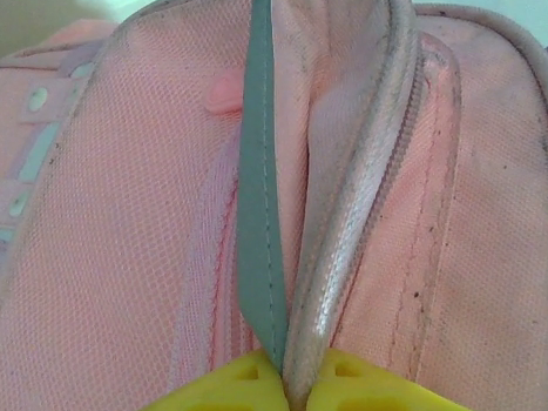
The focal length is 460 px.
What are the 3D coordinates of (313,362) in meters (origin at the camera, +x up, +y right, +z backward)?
(-0.028, 0.007, -0.082)

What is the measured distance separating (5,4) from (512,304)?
0.38 m

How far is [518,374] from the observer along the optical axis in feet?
0.30

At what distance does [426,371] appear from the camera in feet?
0.32

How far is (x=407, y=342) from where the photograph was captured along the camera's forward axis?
100 mm

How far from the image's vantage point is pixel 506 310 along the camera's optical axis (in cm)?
9.7

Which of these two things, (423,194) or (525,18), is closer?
(423,194)

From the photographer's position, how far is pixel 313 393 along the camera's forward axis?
0.07 metres

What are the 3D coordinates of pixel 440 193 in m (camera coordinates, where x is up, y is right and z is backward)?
(0.003, 0.041, -0.111)

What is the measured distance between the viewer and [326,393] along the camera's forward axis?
0.07 metres

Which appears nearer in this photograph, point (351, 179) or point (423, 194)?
point (351, 179)

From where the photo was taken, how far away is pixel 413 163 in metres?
0.11

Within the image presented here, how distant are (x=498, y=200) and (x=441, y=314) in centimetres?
3.1

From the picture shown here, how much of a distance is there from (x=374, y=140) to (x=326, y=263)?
0.03 m

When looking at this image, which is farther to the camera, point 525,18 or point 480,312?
point 525,18

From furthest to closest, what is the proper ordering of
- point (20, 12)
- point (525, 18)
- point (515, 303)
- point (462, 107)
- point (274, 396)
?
point (525, 18)
point (20, 12)
point (462, 107)
point (515, 303)
point (274, 396)

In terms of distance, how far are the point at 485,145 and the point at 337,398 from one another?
0.250 feet

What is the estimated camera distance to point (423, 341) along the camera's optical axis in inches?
3.95

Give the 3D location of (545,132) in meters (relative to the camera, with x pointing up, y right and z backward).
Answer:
(0.018, 0.067, -0.110)

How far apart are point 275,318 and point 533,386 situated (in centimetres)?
5.4

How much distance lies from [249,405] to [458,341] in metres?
0.05

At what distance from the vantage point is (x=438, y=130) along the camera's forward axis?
11.6cm

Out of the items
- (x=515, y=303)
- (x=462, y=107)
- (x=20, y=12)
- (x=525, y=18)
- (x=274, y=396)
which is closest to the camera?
(x=274, y=396)
